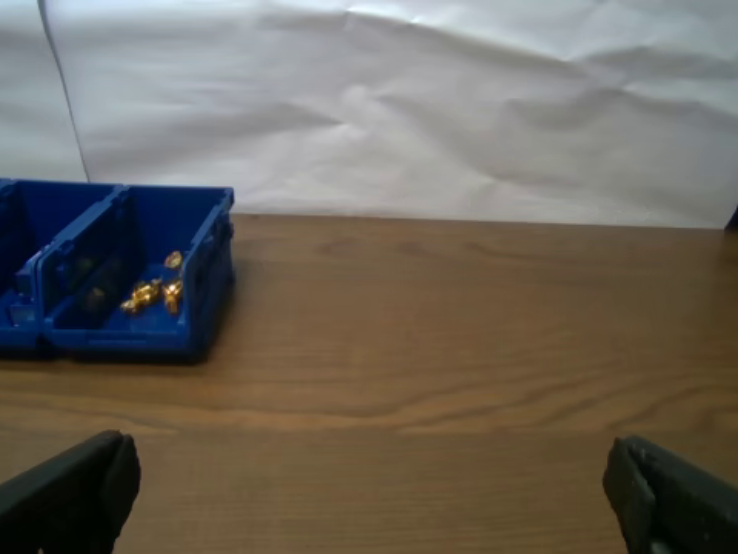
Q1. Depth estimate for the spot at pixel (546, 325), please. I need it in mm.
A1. 442 mm

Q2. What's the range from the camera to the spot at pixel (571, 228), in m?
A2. 0.636 m

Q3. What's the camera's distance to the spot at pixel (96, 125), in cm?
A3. 54.5 cm

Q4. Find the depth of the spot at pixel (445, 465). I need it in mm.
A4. 303 mm

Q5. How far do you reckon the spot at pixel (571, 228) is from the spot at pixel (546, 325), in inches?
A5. 9.6 in

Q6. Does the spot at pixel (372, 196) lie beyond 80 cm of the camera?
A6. nope

